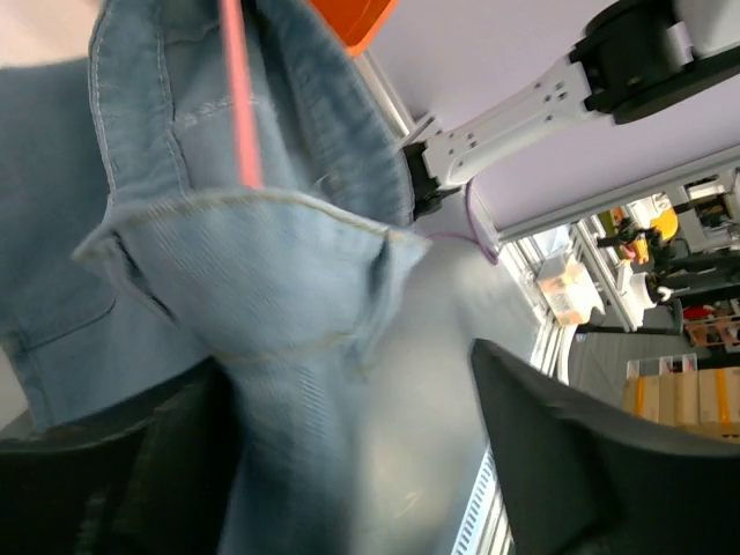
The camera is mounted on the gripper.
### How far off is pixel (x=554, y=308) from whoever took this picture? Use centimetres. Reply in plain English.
The range from the camera to pixel (x=554, y=308) is 105 cm.

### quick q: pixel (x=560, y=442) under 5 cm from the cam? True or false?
false

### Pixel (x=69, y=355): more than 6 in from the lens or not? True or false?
true

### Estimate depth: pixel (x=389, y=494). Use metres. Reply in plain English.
The depth of pixel (x=389, y=494) is 0.57 m.

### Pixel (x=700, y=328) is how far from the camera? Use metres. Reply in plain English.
The distance from the camera to pixel (x=700, y=328) is 5.07 m.

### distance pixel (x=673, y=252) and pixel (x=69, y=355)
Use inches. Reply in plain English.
Straight-line distance, pixel (x=673, y=252) to pixel (x=69, y=355): 56 in.

